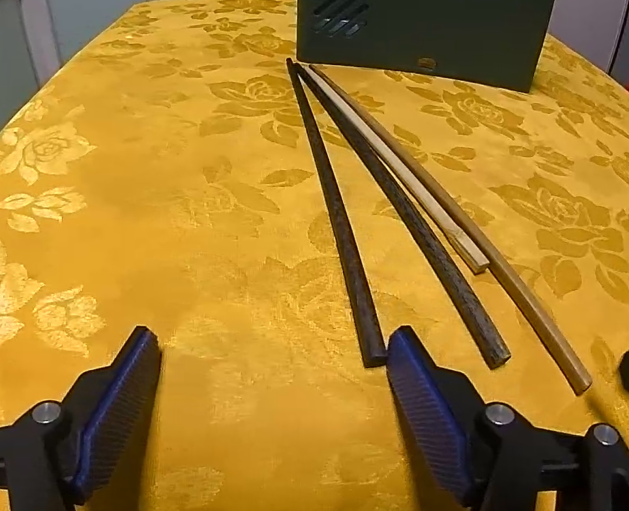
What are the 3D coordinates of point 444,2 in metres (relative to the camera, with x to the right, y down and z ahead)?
(0.103, -0.185, 0.245)

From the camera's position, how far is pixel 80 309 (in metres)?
0.127

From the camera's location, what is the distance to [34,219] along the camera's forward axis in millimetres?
154

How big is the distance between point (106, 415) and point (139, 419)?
0.033 m

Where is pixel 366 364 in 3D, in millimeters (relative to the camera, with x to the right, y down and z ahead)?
(17, 35, 125)

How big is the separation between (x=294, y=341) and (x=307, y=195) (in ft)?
0.240

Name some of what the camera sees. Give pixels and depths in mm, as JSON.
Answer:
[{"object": "dark green holder", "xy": [427, 16], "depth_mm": 256}, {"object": "yellow tabletop", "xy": [115, 205], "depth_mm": 164}]

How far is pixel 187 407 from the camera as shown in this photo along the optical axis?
0.360 ft

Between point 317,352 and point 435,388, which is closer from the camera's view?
point 435,388

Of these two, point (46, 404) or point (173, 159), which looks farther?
point (173, 159)

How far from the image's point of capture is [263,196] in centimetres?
17.6

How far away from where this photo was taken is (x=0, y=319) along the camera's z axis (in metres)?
0.118

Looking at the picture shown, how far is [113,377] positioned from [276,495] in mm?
54

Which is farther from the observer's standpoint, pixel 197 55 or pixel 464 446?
pixel 197 55

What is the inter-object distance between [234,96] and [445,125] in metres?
0.136

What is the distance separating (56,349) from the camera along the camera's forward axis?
0.377 ft

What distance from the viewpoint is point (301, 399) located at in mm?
116

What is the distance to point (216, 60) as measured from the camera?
28.4 cm
